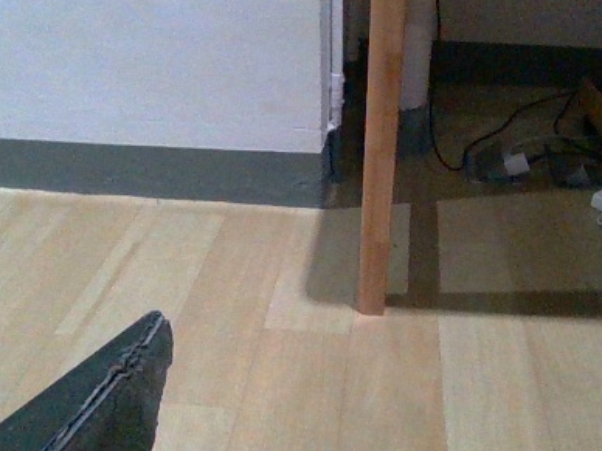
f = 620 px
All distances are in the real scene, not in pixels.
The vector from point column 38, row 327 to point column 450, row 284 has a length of 59.6 centimeters.
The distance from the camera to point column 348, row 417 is 73.9 centimeters.
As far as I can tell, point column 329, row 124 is 102.3 centimeters from the camera.
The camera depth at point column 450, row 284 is 94.2 centimeters.
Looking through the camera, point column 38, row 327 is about 89.4 centimeters away.
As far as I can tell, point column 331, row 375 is 79.8 centimeters from the camera.
